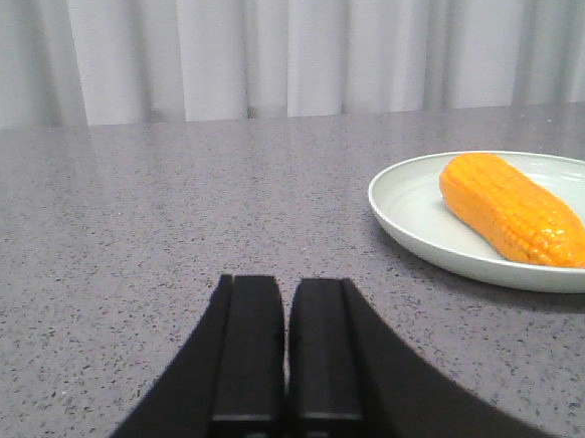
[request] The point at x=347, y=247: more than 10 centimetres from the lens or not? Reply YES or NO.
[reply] YES
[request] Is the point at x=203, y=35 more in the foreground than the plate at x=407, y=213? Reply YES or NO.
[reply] NO
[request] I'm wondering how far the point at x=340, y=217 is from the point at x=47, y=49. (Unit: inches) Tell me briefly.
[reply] distance from the point at x=47, y=49 to the point at x=340, y=217 is roughly 20.6 inches
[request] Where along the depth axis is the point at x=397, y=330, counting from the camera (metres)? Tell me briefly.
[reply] The depth of the point at x=397, y=330 is 0.253 metres.
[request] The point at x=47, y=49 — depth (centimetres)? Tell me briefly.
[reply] The point at x=47, y=49 is at a depth of 66.9 centimetres.
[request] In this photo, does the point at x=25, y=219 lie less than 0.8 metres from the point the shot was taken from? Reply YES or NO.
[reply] YES
